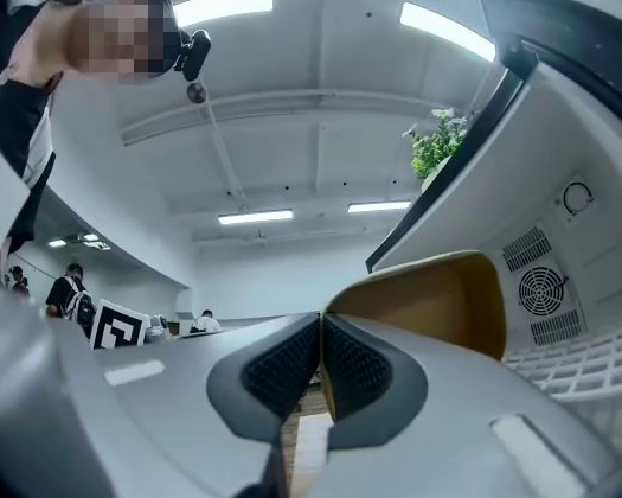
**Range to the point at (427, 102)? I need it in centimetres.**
Roughly 168.2 centimetres.

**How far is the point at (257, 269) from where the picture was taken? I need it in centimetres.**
Roughly 382.4 centimetres.

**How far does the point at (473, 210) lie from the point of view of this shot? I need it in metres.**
Roughly 0.171 metres.

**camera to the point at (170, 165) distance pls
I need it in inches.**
Roughly 89.4 inches.

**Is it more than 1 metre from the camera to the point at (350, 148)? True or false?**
True.

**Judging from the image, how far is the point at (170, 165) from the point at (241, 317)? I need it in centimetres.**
Roughly 301.8 centimetres.

